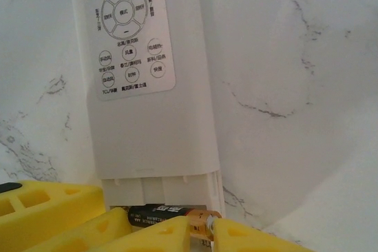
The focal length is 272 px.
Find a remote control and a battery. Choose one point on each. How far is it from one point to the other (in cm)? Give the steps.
Remote control: pixel (145, 130), depth ≈ 10.5 cm
Battery: pixel (165, 212), depth ≈ 10.6 cm
Difference in the image plane ≈ 3.3 cm
Depth difference = 10.6 − 10.5 = 0.1 cm
Distance = √(difference in the image plane² + depth difference²) = √(3.3² + 0.1²) = 3.3 cm
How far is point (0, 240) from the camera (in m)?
0.096
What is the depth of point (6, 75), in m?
0.150
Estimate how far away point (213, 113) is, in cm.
11.4
